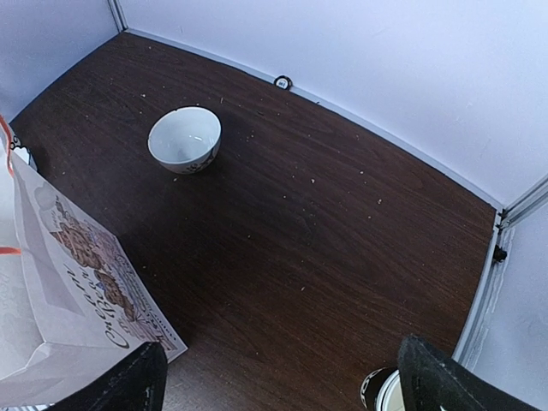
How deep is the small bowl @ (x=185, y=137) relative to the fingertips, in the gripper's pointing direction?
41.2 cm
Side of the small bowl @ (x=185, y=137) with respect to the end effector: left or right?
left
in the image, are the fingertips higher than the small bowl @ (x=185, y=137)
no
